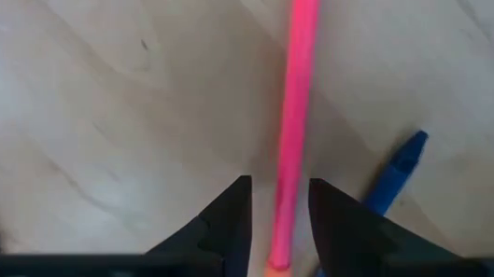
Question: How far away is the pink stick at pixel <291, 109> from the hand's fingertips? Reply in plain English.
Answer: My estimate: 2.9 cm.

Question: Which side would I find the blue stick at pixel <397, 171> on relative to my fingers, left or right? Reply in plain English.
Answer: Going by the photo, right.

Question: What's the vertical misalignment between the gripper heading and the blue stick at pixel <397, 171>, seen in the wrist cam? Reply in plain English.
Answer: Approximately 0.8 cm up.

